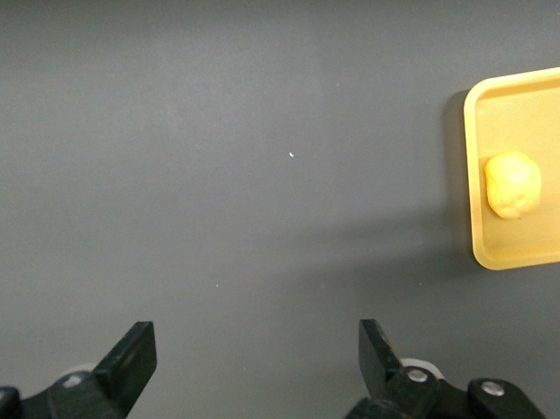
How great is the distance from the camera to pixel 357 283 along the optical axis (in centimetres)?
52.5

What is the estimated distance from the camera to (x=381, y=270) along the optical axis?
52.1 centimetres

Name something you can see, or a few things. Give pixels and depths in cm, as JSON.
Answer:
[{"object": "tray", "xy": [520, 253], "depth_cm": 49.3}]

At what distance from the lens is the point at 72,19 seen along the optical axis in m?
0.469

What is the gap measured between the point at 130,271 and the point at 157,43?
32.9 centimetres

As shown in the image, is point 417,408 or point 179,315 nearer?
point 417,408

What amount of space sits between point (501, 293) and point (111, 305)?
1.957 feet

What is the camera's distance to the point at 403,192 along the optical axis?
0.502 m

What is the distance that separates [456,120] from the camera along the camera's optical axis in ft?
1.588

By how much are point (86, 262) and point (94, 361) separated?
16.6 centimetres

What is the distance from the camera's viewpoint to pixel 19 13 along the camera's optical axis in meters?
0.469

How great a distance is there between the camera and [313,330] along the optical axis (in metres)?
0.537

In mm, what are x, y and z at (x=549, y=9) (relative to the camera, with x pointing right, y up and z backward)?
(355, 264, -460)

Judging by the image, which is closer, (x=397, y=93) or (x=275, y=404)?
(x=397, y=93)

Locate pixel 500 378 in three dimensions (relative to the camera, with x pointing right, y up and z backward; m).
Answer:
(0.349, -0.268, -0.546)

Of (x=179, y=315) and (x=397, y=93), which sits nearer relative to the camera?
(x=397, y=93)

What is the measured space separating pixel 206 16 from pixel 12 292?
50.4 cm

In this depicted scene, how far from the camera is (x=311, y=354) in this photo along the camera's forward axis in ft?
1.784
